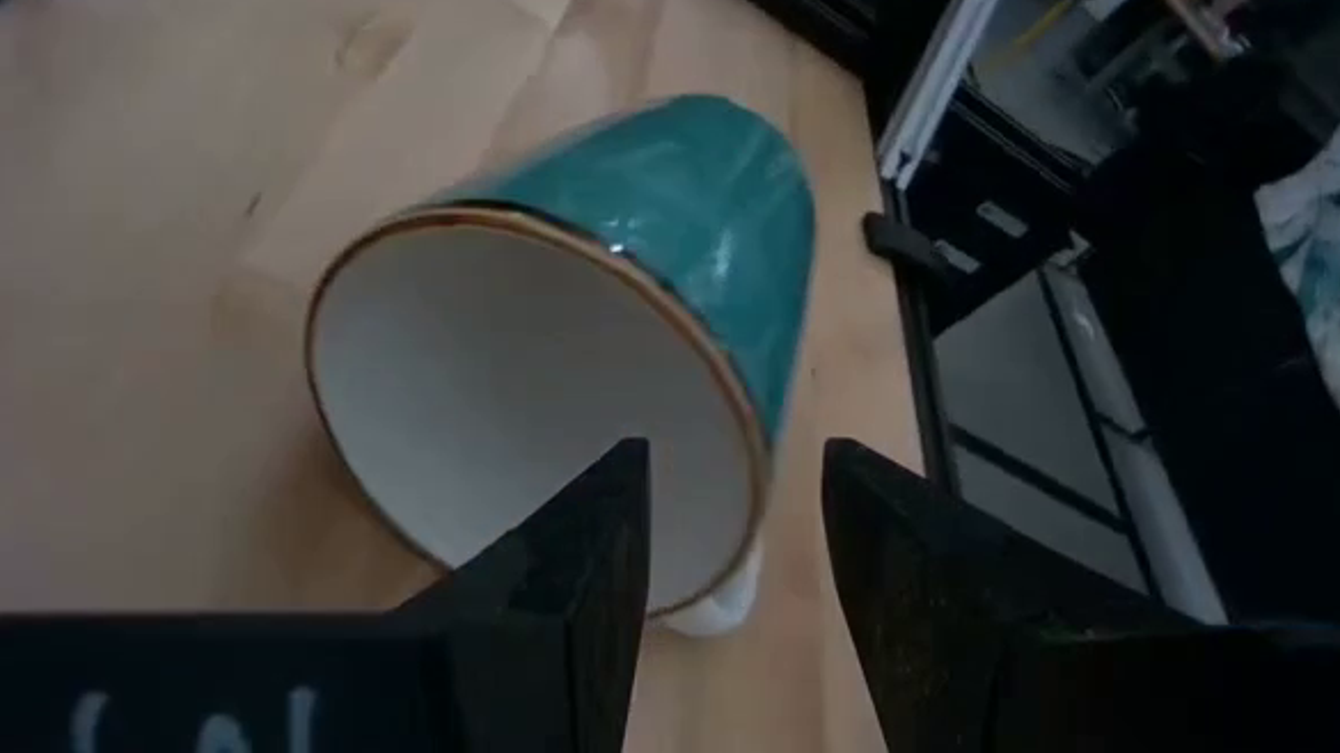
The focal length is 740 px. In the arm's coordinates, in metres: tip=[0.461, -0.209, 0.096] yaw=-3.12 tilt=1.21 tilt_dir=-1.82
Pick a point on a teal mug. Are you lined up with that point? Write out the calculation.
Teal mug: at (560, 314)
Where the gripper would land if it went straight down: (490, 676)
Error right in the picture: about -0.028 m, after correcting for the viewing angle (in raw pixels, the point is right of the landing spot)
Error up in the picture: about 0.029 m
Picture right, in the arm's axes = (cos(yaw), sin(yaw)) = (cos(-3.12), sin(-3.12)) = (-1.000, -0.022)
Picture up, in the arm's axes = (-sin(yaw), cos(yaw)) = (0.022, -1.000)
Move = error right * picture right + error up * picture up = -0.028 * (-1.000, -0.022) + 0.029 * (0.022, -1.000) = (0.029, -0.028) m
New position = tip + move = (0.461, -0.209) + (0.029, -0.028) = (0.490, -0.237) m
Length of the move = sqrt(0.029^2 + (-0.028)^2) = 0.040 m
Lined up (within 0.02 m)? 0.040 >= 0.02, so no
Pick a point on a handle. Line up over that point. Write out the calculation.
Handle: at (727, 616)
Where the gripper would land if it went straight down: (490, 676)
Error right in the picture: about 0.060 m
Error up in the picture: about 0.025 m
Picture right, in the arm's axes = (cos(yaw), sin(yaw)) = (cos(-3.12), sin(-3.12)) = (-1.000, -0.022)
Picture up, in the arm's axes = (-sin(yaw), cos(yaw)) = (0.022, -1.000)
Move = error right * picture right + error up * picture up = 0.060 * (-1.000, -0.022) + 0.025 * (0.022, -1.000) = (-0.059, -0.026) m
New position = tip + move = (0.461, -0.209) + (-0.059, -0.026) = (0.402, -0.235) m
Length of the move = sqrt((-0.059)^2 + (-0.026)^2) = 0.064 m
Lined up before the move (within 0.02 m)? 0.064 >= 0.02, so no
